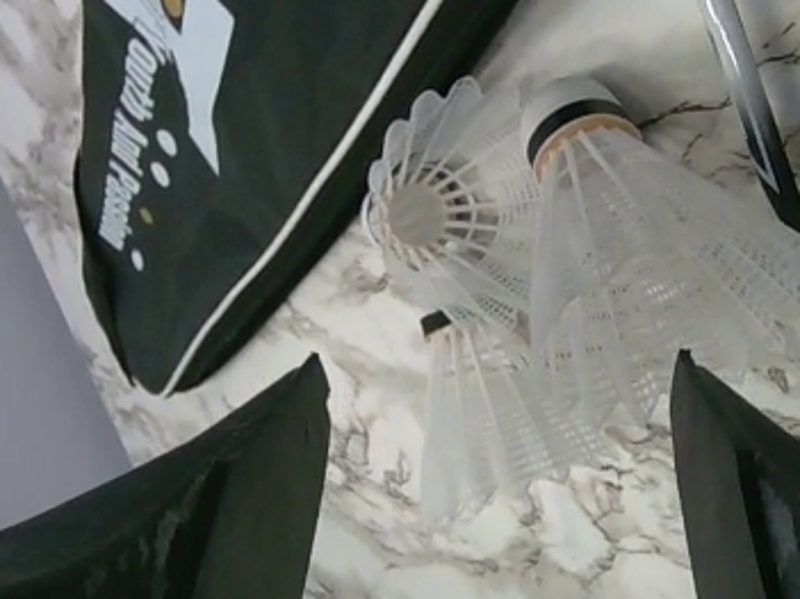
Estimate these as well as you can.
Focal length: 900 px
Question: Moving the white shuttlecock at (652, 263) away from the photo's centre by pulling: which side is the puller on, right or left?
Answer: right

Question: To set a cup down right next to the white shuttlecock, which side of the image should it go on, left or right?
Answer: right

